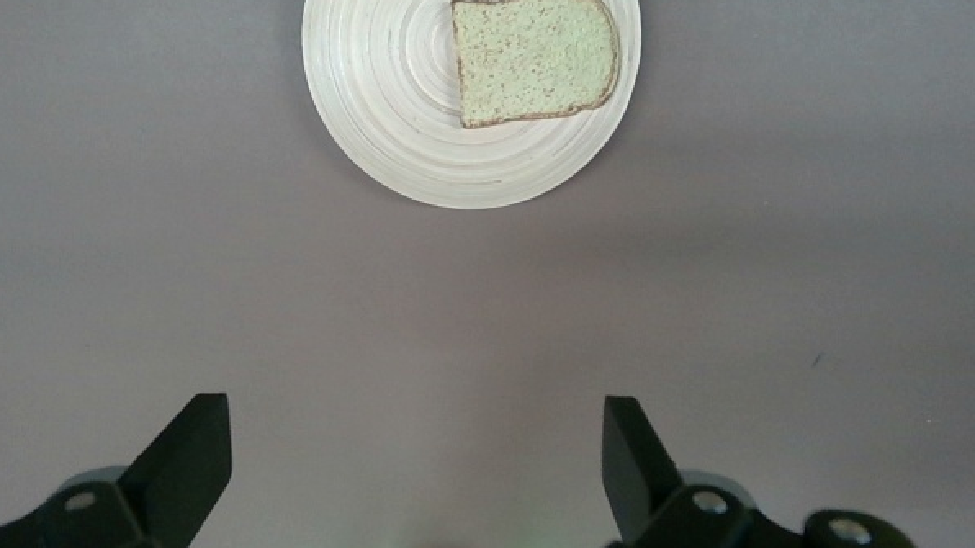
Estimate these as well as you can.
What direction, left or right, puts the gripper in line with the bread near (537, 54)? right
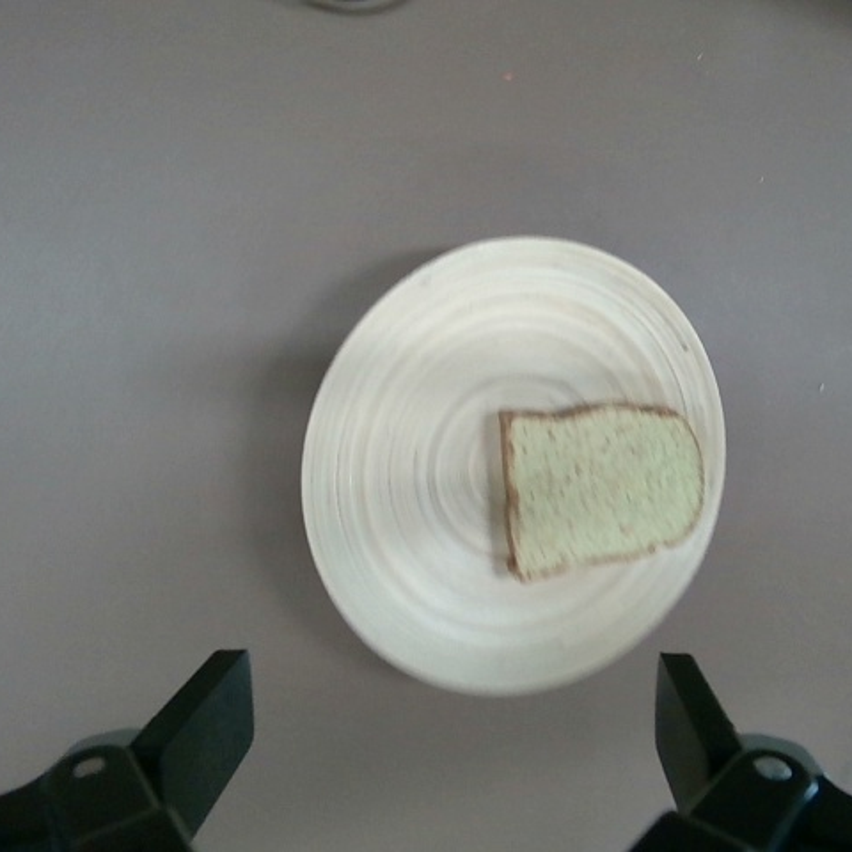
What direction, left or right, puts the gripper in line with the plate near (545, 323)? right
